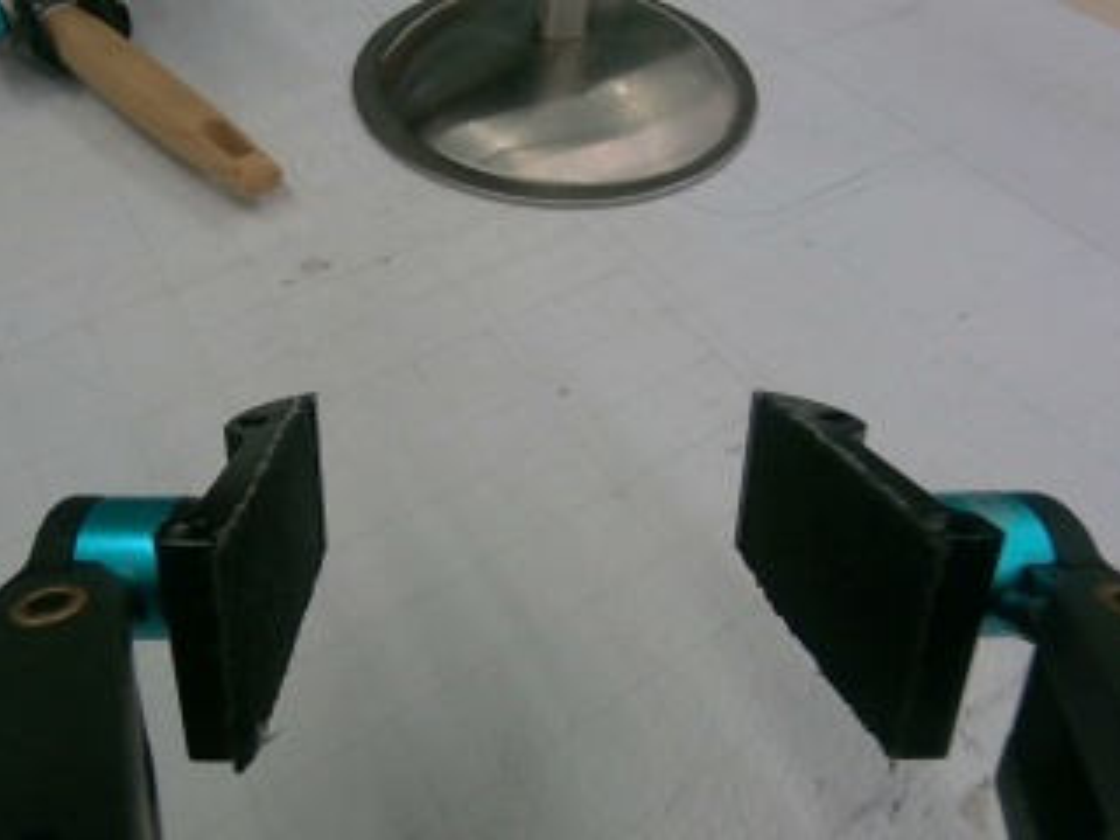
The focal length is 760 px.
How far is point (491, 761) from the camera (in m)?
0.144
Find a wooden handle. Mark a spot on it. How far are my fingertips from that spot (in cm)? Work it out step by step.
Where the fingertips would meet: pixel (514, 463), depth ≈ 11.2 cm
Wooden handle: pixel (131, 82), depth ≈ 24.7 cm
Forward = object depth − fingertip depth = 24.7 − 11.2 = 13.5 cm
Right of the fingertips ≈ -11.4 cm
Down from the fingertips ≈ -11.7 cm
Distance = √(forward² + right² + down²) = √(13.5² + (-11.4)² + (-11.7)²) = 21.2 cm
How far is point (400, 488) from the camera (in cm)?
18.0
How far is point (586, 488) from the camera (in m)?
0.180
